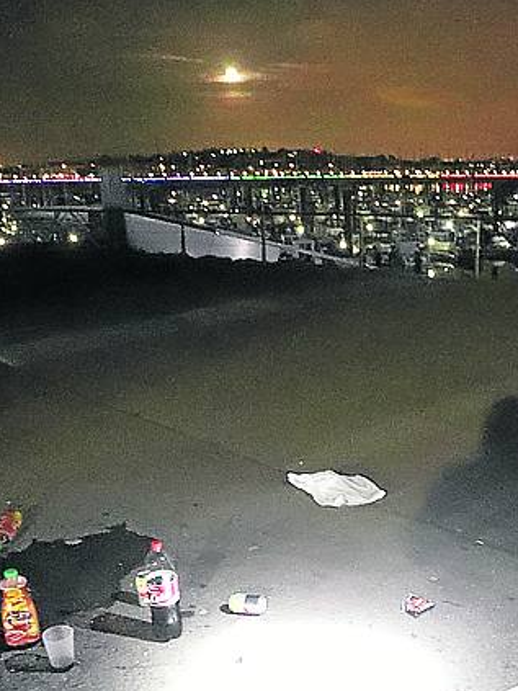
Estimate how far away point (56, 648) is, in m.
3.264
